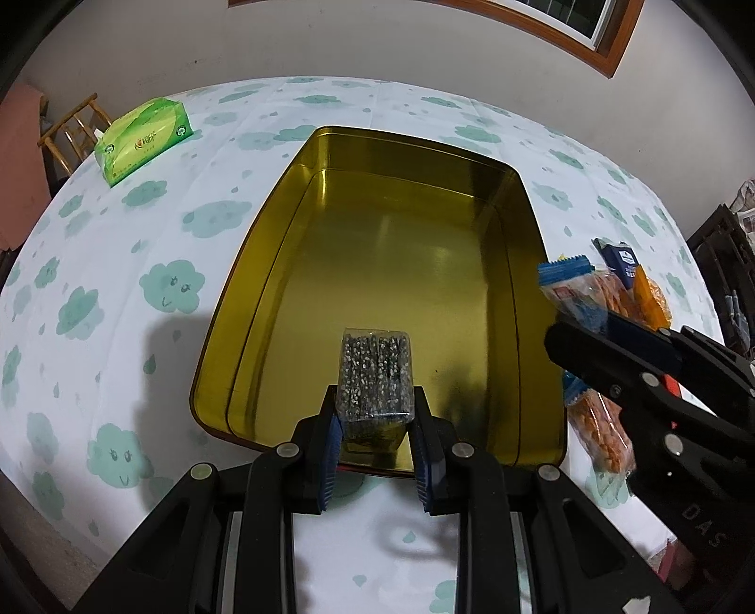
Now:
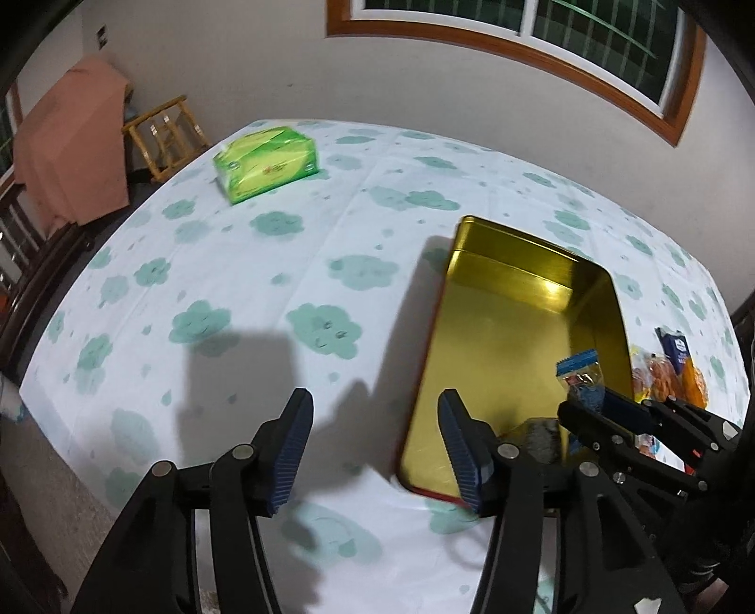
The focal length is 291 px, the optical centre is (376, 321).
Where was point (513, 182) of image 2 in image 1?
[407, 105]
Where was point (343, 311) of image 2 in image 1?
[189, 263]
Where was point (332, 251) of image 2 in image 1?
[188, 205]
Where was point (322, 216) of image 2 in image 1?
[185, 174]
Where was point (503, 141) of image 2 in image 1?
[418, 82]
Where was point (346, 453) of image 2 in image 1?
[190, 420]
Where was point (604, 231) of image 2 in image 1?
[520, 144]
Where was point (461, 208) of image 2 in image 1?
hidden
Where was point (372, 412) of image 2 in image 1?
hidden
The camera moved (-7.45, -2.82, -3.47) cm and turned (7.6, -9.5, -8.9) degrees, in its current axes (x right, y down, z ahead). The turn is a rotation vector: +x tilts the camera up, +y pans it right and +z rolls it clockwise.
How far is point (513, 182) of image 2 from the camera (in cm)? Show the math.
Match in image 1: (407, 105)
Lens distortion: too large to triangulate
Depth ≈ 40.0 cm
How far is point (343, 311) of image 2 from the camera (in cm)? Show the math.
Match in image 1: (189, 263)
Lens distortion: too large to triangulate
Depth ≈ 24.5 cm
